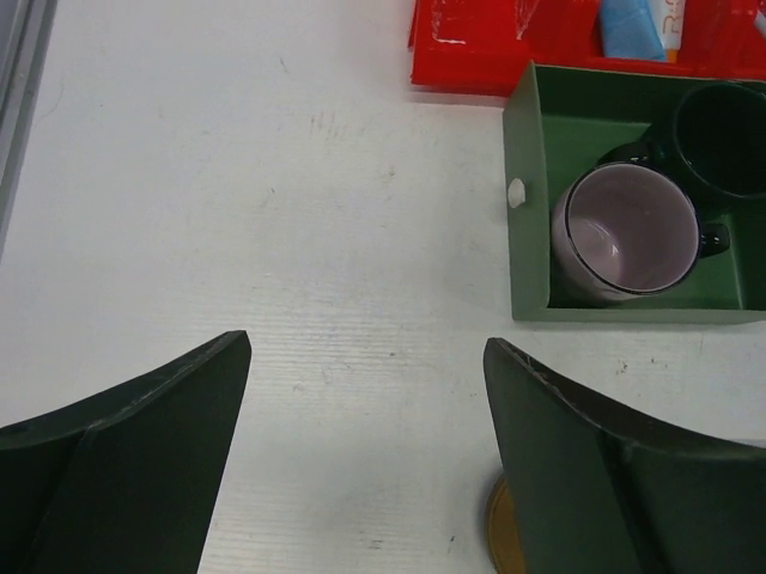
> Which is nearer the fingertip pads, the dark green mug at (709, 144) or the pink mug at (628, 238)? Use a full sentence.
Relative to the fingertips, the closer of the dark green mug at (709, 144) and the pink mug at (628, 238) is the pink mug.
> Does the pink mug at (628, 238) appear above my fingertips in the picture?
Yes.
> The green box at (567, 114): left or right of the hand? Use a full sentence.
With respect to the fingers, the green box at (567, 114) is located on the right.
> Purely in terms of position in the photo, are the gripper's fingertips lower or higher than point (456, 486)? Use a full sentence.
The gripper's fingertips are higher in the photo.
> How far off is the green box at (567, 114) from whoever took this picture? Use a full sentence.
The image puts the green box at (567, 114) at a depth of 15.5 inches.
